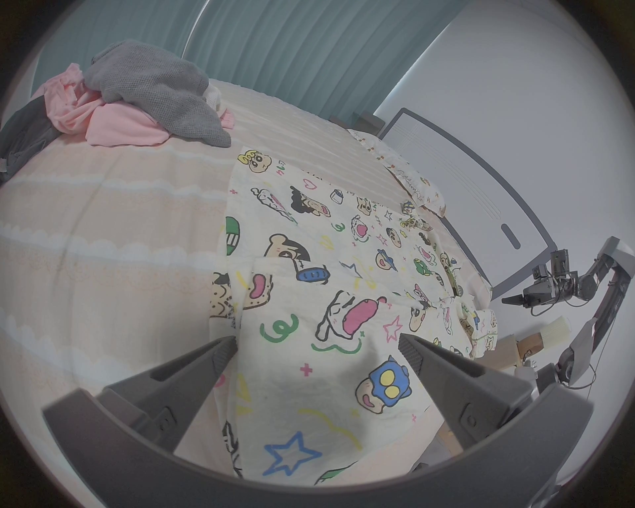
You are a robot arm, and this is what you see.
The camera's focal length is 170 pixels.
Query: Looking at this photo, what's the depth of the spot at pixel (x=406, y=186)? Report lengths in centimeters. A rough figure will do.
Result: About 71 cm from the camera.
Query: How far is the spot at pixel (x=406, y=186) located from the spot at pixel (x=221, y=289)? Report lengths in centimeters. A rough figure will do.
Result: Somewhere around 85 cm.
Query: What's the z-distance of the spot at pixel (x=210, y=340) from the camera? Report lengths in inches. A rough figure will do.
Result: About 3 in.
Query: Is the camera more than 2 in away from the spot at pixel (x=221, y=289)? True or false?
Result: True.
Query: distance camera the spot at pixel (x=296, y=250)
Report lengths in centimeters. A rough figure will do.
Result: The depth is 14 cm.
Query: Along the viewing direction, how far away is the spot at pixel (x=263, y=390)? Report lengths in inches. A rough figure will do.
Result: Looks like 3 in.
